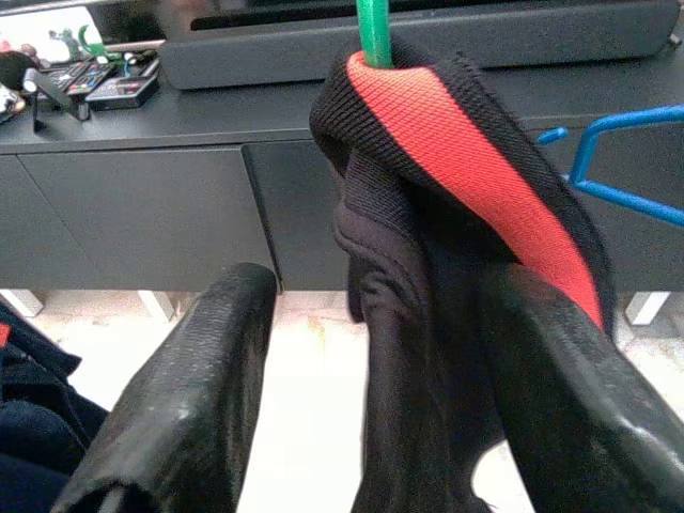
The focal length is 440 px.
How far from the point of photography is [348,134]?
8.5 centimetres

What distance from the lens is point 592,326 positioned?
0.07m

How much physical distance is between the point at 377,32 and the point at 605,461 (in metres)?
0.07

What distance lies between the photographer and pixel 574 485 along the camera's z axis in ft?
0.20

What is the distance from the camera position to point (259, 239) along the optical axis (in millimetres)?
741

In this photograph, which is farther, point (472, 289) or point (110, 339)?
point (110, 339)

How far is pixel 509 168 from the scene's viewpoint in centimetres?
7.9

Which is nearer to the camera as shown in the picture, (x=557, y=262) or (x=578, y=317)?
(x=578, y=317)

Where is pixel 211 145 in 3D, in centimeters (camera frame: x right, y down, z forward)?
(-19.9, -16.0, 63.1)

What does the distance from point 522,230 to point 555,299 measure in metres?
0.02

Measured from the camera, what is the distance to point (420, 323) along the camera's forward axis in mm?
90

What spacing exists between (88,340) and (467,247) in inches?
45.27

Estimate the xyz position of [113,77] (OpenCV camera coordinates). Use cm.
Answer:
(-45.1, -34.4, 83.0)

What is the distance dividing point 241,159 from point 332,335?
495 millimetres

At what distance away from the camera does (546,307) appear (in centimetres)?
7.3

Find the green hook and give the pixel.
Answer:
(375, 32)

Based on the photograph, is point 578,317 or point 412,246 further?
point 412,246

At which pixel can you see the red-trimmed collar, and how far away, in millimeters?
[460,139], 77 millimeters

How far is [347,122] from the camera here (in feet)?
0.27
